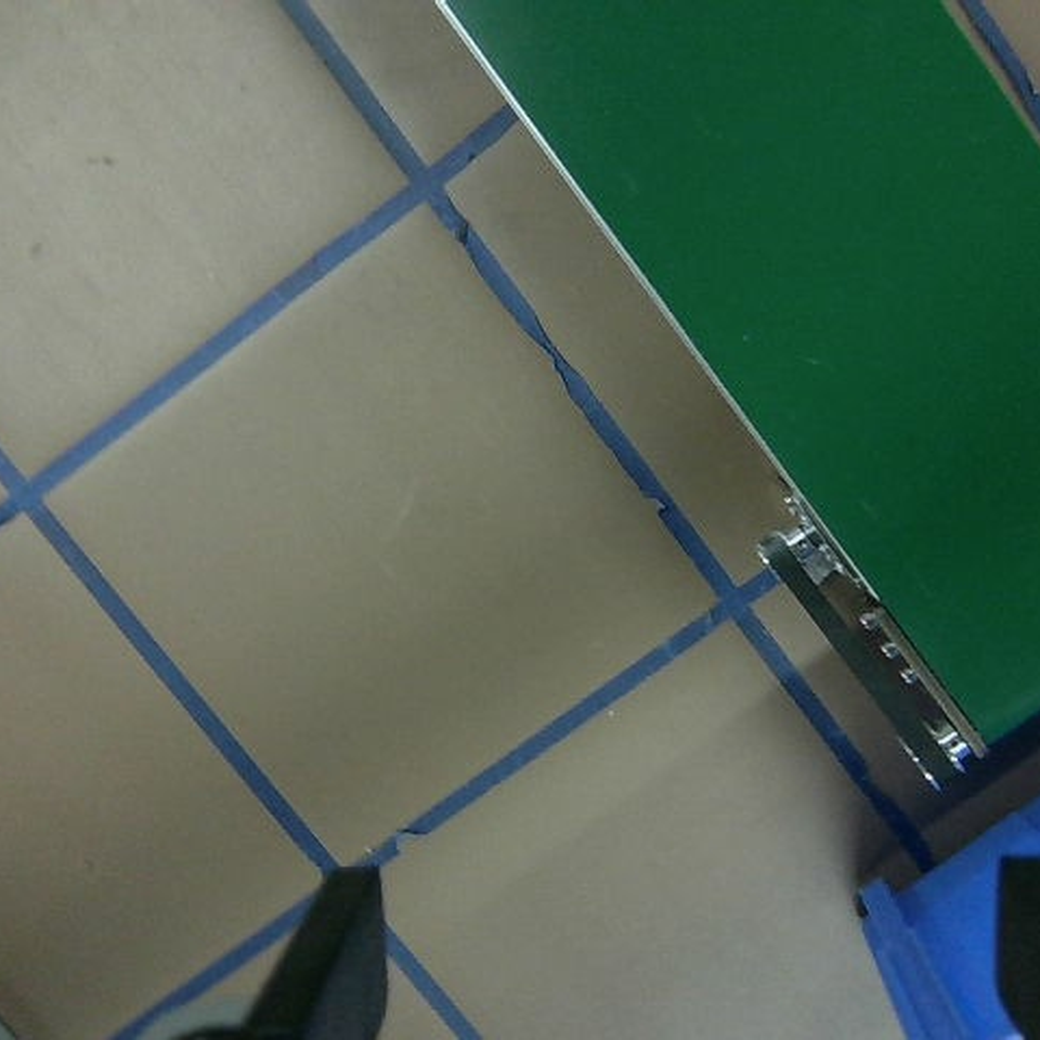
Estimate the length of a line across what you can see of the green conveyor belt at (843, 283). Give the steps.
True size ≈ 14.9 cm
Opposite edges: (715, 378), (1037, 143)
Size in pixels = √((1037 − 715)² + (378 − 143)²) = 399 px
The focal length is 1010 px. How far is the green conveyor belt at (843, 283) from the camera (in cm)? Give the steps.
Distance from the camera = focal length × true size ÷ size in pixels = 1010 × 14.9 ÷ 399 = 37.7 cm
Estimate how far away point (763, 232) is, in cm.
38.4
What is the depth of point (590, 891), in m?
0.50
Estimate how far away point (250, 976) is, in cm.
50.7
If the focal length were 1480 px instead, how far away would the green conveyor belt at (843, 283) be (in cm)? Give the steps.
Distance from the camera = focal length × true size ÷ size in pixels = 1480 × 14.9 ÷ 399 = 55.3 cm
